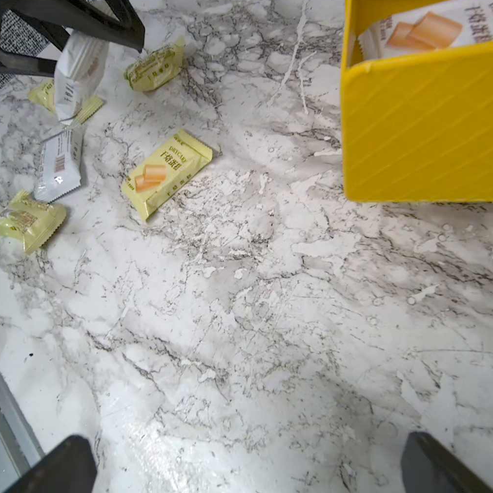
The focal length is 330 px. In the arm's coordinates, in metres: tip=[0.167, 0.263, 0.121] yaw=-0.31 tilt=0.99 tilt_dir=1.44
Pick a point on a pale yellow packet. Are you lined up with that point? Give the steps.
Pale yellow packet: pixel (166, 171)
Where the gripper would land, going straight down: (299, 460)
Error right in the image ~ -0.104 m
Error up in the image ~ 0.218 m
Image right, in the arm's axes = (cos(yaw), sin(yaw)) = (cos(-0.31), sin(-0.31)) = (0.952, -0.305)
Image up, in the arm's axes = (-sin(yaw), cos(yaw)) = (0.305, 0.952)
Move = error right * image right + error up * image up = -0.104 * (0.952, -0.305) + 0.218 * (0.305, 0.952) = (-0.033, 0.239) m
Goal = tip + move = (0.167, 0.263) + (-0.033, 0.239) = (0.134, 0.502) m
Distance to move = sqrt((-0.033)**2 + 0.239**2) = 0.241 m
Lined up (within 0.02 m)? 0.241 >= 0.02, so no
